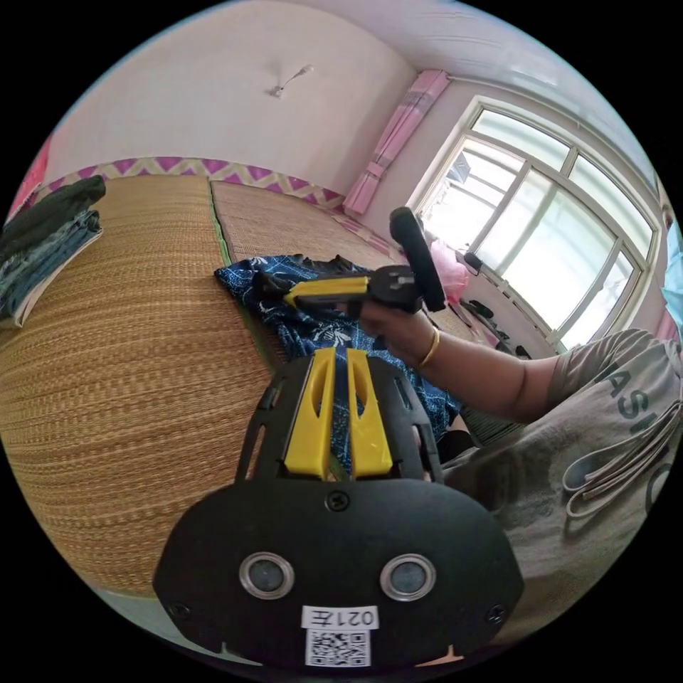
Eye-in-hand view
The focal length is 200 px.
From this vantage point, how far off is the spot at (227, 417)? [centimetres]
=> 22.7
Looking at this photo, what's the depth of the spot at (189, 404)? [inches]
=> 8.2
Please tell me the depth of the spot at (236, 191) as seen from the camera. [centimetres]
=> 115.7
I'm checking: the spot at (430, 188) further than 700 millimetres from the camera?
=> Yes.
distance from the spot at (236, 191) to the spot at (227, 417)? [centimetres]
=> 176.9
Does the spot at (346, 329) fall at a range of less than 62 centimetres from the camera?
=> Yes.
